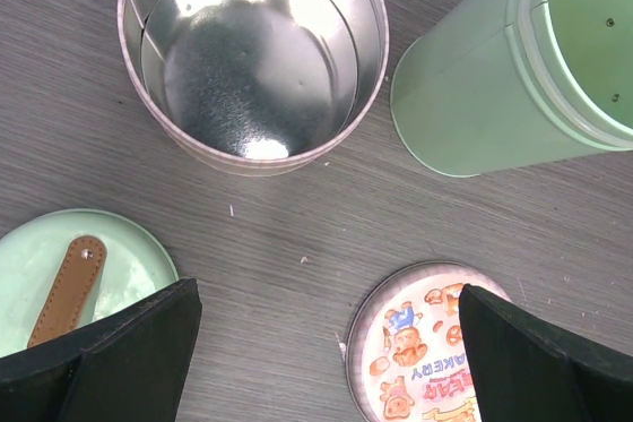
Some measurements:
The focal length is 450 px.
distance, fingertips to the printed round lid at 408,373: 18.1 cm
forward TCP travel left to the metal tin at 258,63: 18.6 cm
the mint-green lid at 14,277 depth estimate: 23.8 cm
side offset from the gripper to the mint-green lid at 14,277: 17.0 cm left
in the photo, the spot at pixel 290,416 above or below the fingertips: below
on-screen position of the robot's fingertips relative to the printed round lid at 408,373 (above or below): above
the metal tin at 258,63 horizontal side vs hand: left
